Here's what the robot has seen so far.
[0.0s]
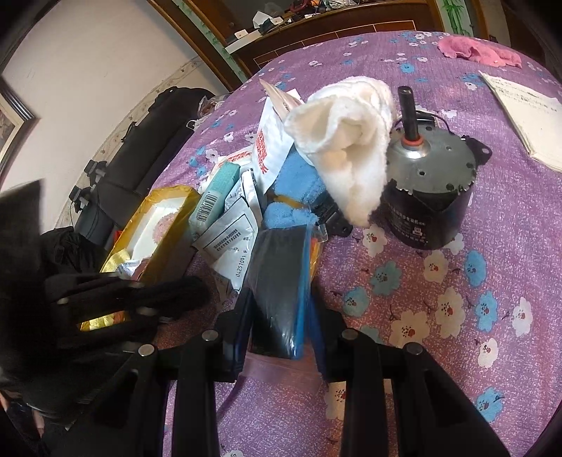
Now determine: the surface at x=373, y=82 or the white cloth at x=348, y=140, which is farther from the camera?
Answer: The surface at x=373, y=82.
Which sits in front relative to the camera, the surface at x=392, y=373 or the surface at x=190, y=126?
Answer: The surface at x=392, y=373.
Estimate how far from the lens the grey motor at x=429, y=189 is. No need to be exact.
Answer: About 8 cm.
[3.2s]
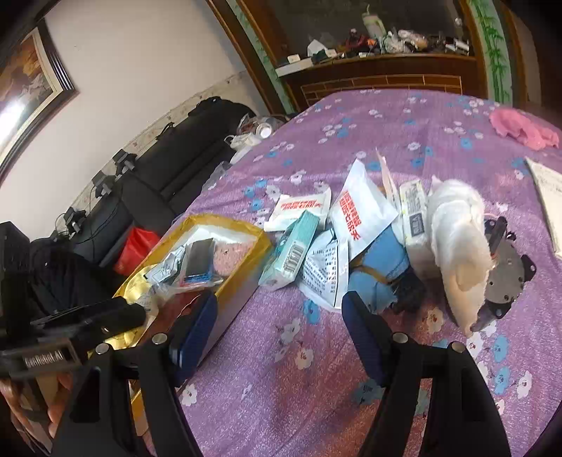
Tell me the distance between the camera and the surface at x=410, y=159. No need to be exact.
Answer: About 25 cm.
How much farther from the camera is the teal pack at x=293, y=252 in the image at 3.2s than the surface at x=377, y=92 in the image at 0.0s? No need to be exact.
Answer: 10 cm.
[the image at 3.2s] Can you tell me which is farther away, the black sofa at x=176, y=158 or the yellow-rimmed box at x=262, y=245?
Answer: The black sofa.
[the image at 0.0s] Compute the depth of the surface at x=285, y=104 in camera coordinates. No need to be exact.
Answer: About 13 cm.
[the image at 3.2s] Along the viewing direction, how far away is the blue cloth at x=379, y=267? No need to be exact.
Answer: About 15 cm.
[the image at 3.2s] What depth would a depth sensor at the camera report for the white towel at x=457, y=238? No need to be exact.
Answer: About 8 cm.
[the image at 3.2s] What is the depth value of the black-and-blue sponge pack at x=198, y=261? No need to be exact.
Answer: About 24 cm.
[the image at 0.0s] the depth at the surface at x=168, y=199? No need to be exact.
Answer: About 27 cm.
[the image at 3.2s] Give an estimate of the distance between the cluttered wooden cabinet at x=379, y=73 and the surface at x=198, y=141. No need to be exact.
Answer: About 106 cm.
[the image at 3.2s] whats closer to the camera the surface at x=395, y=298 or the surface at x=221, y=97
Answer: The surface at x=395, y=298.
